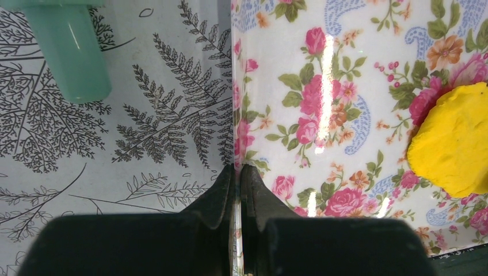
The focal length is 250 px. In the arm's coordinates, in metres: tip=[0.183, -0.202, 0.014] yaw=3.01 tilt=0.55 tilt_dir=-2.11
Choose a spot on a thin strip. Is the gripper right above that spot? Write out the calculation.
Thin strip: pixel (237, 172)
Where the gripper would land: (240, 168)
Gap right in the picture ≈ -0.007 m
Gap up in the picture ≈ 0.011 m
Picture right, in the arm's axes = (cos(yaw), sin(yaw)) = (cos(3.01), sin(3.01)) = (-0.991, 0.131)
Picture up, in the arm's axes = (-sin(yaw), cos(yaw)) = (-0.131, -0.991)
Move = gap right × picture right + gap up × picture up = -0.007 × (-0.991, 0.131) + 0.011 × (-0.131, -0.991) = (0.005, -0.012) m
Target = tip + move = (0.183, -0.202) + (0.005, -0.012) = (0.188, -0.214) m
Distance to move = √(0.005² + (-0.012)²) = 0.013 m
Lined up (within 0.02 m)? 0.013 < 0.02, so yes
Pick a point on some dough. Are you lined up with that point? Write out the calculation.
Dough: pixel (454, 141)
Where the gripper would land: (240, 168)
Gap right in the picture ≈ 0.150 m
Gap up in the picture ≈ 0.011 m
Picture right, in the arm's axes = (cos(yaw), sin(yaw)) = (cos(3.01), sin(3.01)) = (-0.991, 0.131)
Picture up, in the arm's axes = (-sin(yaw), cos(yaw)) = (-0.131, -0.991)
Move = gap right × picture right + gap up × picture up = 0.150 × (-0.991, 0.131) + 0.011 × (-0.131, -0.991) = (-0.150, 0.009) m
Target = tip + move = (0.183, -0.202) + (-0.150, 0.009) = (0.033, -0.193) m
Distance to move = √((-0.150)² + 0.009²) = 0.150 m
Lined up (within 0.02 m)? 0.150 ≥ 0.02, so no
